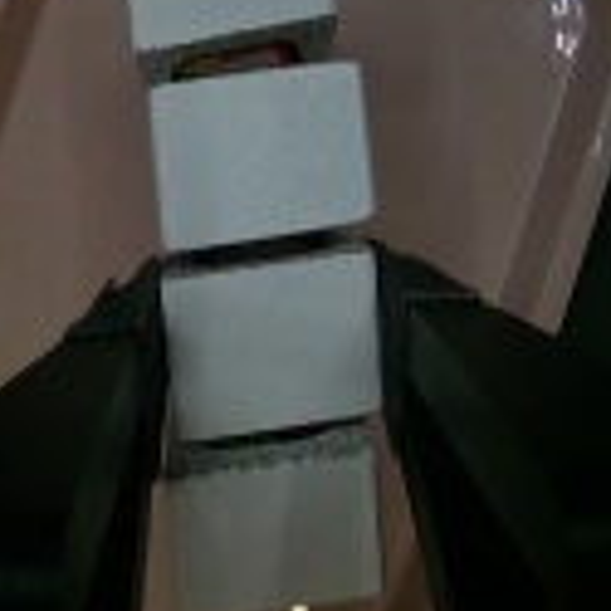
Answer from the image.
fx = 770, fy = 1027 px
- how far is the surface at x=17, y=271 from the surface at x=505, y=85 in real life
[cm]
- about 12.8 centimetres
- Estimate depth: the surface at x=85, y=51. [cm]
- about 18.4 centimetres
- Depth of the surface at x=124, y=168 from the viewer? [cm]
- about 18.8 centimetres
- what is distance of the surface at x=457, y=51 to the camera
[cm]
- about 19.3 centimetres
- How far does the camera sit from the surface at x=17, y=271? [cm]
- about 18.7 centimetres
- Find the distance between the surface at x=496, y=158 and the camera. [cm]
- about 19.5 centimetres
